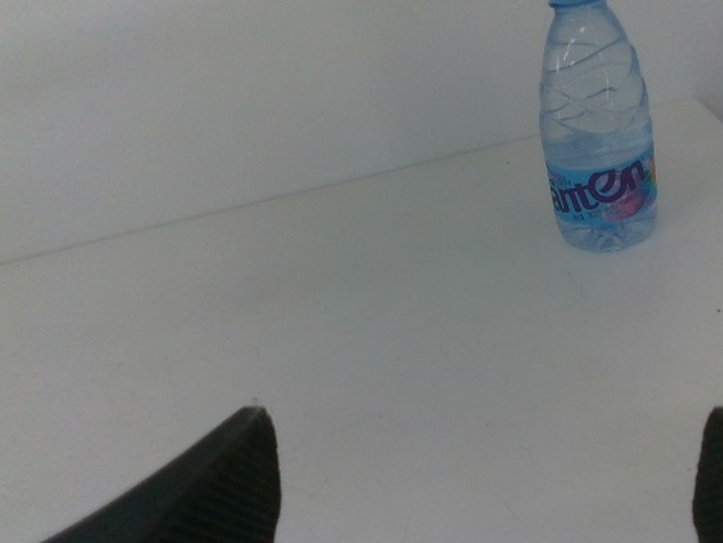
how much do we shift the wrist sideways to center the fingers on the bottle
Give it in cm.
7.5 centimeters to the right
Looking down the gripper's axis, how far ahead of the tips is the bottle in cm?
30.1 centimeters
In the camera on the hand, the bottle is how much up or down from the gripper center line in cm?
2.3 centimeters up
